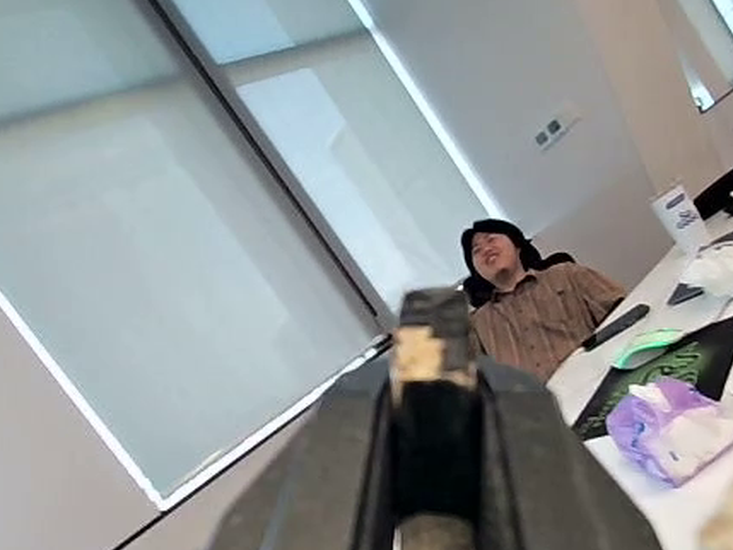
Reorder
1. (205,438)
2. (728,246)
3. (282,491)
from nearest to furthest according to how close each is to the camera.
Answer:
(282,491)
(728,246)
(205,438)

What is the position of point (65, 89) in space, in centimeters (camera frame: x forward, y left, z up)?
(199.5, 101.3, 61.4)

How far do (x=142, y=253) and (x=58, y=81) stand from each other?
0.66 m

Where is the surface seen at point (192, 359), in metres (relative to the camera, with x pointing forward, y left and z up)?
(1.804, 0.587, -0.291)

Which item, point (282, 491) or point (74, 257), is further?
point (74, 257)

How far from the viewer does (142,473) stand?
1.62 meters

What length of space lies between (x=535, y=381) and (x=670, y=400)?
0.52 meters

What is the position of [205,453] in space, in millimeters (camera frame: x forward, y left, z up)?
(1704, 529, -589)

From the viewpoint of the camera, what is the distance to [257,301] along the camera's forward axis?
197.2 centimetres

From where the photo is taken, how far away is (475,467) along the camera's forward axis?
0.239ft

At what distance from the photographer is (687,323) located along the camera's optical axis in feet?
2.67

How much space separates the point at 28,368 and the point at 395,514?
5.912 ft

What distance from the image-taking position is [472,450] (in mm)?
73

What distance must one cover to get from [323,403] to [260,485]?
0.02m

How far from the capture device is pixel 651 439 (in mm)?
477

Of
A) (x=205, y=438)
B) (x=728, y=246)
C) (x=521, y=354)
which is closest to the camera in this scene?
(x=728, y=246)

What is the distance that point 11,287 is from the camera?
1681 millimetres

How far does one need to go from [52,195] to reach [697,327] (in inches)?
74.32

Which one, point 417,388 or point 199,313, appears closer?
point 417,388

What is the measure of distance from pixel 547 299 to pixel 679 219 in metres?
0.36

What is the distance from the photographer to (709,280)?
2.659 feet

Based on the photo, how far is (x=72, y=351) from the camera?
167.7cm

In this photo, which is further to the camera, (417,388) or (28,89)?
(28,89)
